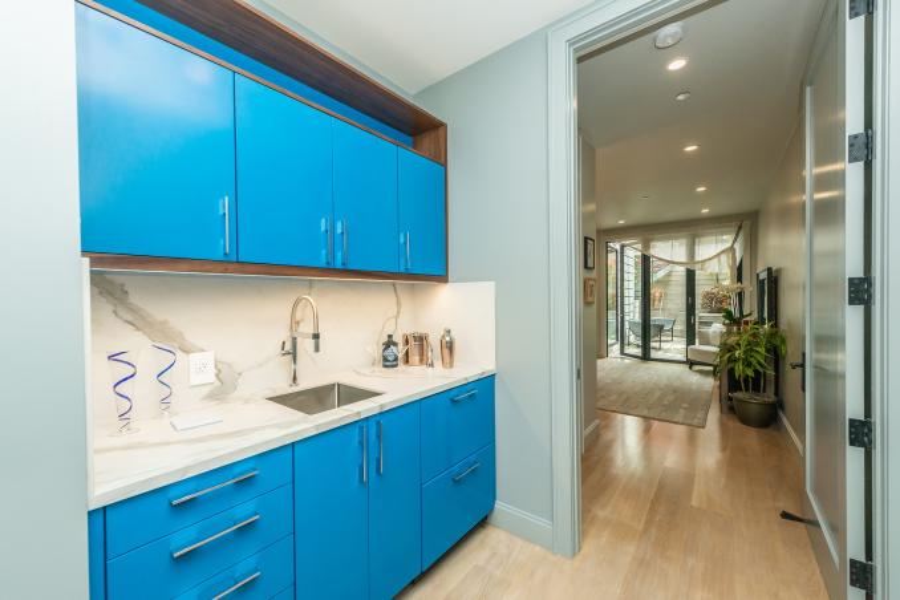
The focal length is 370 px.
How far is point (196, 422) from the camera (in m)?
1.357
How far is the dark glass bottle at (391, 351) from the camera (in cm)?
226.0
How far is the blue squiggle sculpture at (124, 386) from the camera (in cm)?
132.8
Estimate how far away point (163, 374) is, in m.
1.455
